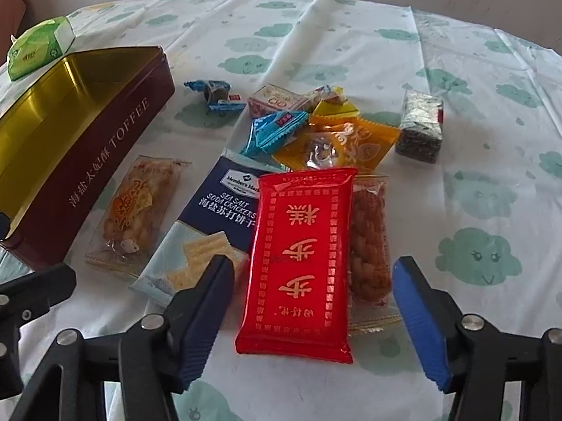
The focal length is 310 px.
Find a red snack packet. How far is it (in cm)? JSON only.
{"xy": [300, 263], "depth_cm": 15.9}
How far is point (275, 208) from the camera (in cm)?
17.9
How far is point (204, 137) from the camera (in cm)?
25.7
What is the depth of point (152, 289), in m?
0.15
